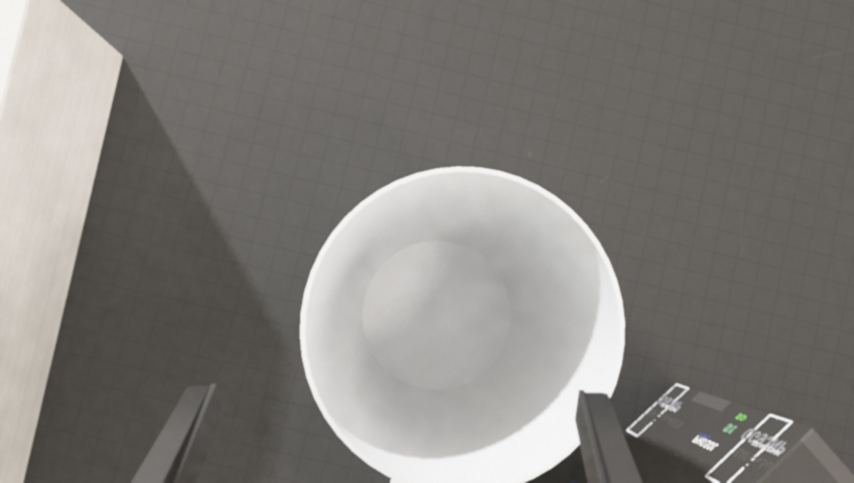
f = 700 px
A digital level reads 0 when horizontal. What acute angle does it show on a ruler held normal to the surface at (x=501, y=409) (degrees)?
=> around 8°
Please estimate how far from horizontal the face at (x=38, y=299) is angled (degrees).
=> around 90°
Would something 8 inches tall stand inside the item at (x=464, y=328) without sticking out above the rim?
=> no
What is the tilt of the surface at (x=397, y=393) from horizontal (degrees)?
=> around 78°
